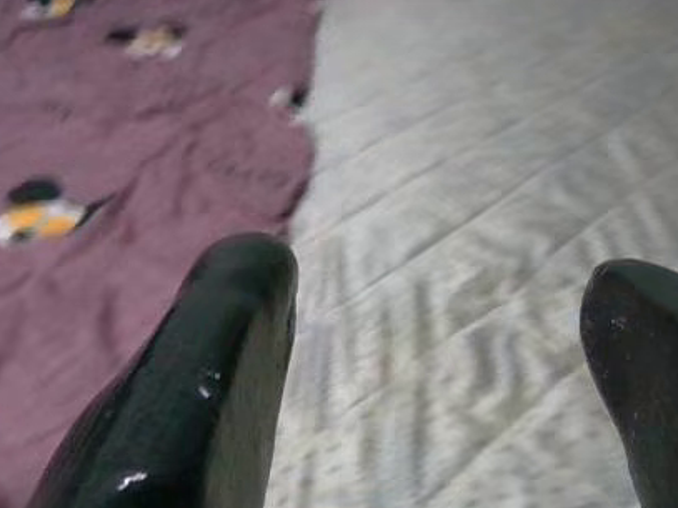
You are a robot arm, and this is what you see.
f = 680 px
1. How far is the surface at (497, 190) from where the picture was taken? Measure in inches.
29.1 inches
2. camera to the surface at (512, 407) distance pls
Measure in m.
0.507 metres
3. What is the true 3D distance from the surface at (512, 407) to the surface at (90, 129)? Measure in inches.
25.0 inches
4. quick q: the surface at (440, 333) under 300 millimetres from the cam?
no
